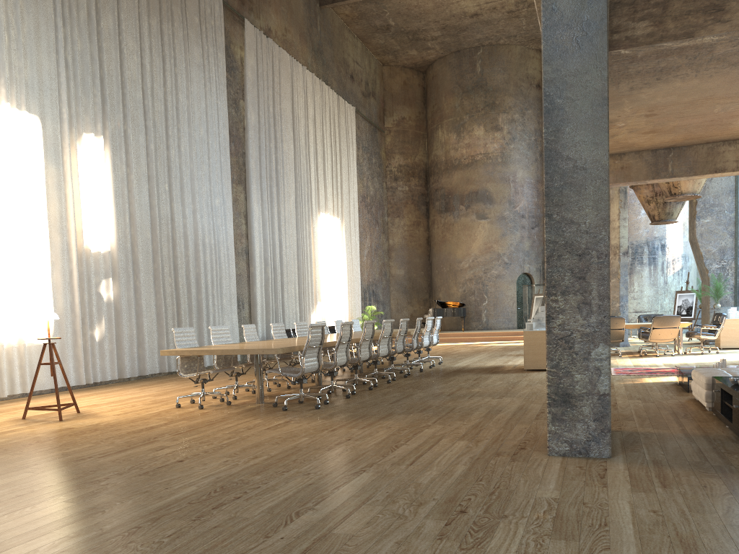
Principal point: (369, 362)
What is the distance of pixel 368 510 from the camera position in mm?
3567

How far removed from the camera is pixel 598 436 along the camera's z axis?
461cm

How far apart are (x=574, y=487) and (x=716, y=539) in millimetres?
1013

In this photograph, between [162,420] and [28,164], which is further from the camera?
[28,164]

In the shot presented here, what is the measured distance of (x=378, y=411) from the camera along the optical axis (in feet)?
23.7

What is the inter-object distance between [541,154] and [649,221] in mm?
5279

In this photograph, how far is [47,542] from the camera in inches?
127

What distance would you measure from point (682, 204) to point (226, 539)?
19987 mm

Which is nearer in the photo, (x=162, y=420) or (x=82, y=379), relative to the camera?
(x=162, y=420)

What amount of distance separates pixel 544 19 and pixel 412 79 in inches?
970

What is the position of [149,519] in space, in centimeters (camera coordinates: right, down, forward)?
(-122, 88, 353)

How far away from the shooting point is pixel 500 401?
303 inches

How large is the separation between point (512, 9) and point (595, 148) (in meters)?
21.0

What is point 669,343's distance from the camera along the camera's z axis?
1841 centimetres

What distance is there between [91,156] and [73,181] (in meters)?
0.64

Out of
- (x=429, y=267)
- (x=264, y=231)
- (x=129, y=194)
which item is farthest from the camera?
(x=429, y=267)

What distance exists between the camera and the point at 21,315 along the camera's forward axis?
9.68 metres

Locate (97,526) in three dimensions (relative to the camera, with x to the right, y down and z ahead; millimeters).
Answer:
(-1474, 891, 3441)

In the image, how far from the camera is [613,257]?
17.3m

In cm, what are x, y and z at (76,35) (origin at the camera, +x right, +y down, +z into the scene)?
(-499, -556, 1078)

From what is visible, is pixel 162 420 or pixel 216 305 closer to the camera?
pixel 162 420

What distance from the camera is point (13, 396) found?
979cm

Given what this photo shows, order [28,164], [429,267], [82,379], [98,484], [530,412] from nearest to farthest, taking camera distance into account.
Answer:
[98,484] → [530,412] → [28,164] → [82,379] → [429,267]
